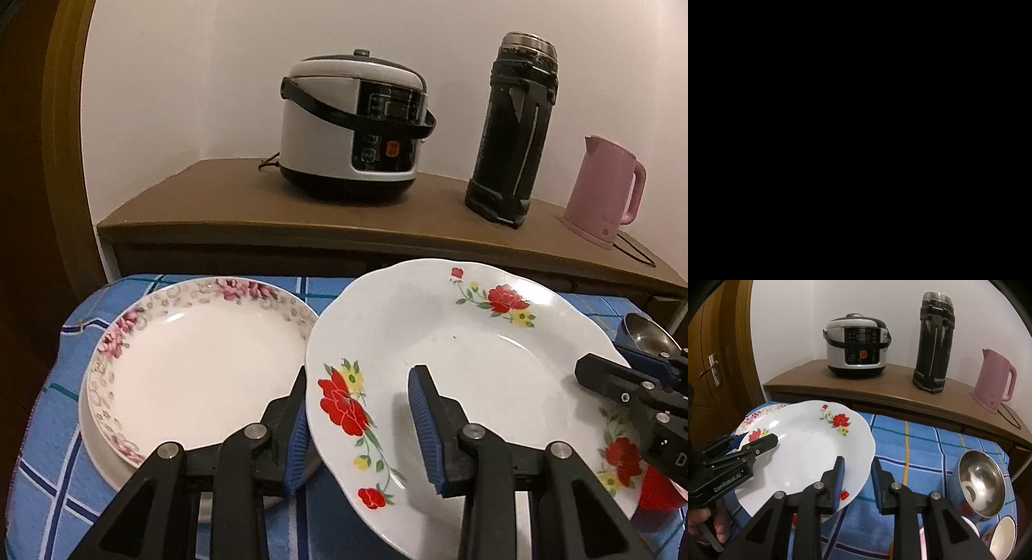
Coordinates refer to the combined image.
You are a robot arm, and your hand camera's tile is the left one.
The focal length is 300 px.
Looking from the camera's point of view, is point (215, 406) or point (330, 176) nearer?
point (215, 406)

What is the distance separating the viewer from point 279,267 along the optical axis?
348 millimetres

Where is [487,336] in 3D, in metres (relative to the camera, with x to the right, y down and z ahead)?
(0.086, 0.033, 0.162)

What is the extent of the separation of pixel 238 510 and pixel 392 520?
0.05 m

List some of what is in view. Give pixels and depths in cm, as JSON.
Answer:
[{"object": "big plate", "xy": [461, 351], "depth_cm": 15.2}, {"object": "wooden sideboard", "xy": [310, 210], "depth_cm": 36.3}]

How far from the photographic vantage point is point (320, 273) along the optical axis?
14.00 inches

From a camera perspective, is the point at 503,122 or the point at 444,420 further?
the point at 503,122

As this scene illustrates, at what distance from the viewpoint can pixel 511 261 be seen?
0.36 metres

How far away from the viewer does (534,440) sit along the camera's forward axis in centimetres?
10.8

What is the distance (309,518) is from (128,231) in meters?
0.37

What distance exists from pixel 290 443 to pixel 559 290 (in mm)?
477

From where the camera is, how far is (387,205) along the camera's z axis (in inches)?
16.32

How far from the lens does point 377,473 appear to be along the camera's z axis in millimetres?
82

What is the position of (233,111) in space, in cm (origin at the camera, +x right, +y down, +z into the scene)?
(-25.8, -39.0, 57.8)

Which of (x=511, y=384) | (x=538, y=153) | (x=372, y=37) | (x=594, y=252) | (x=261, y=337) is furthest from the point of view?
(x=372, y=37)

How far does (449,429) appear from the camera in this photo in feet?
0.25

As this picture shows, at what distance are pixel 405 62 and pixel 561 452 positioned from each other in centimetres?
73.3

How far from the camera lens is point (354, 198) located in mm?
395
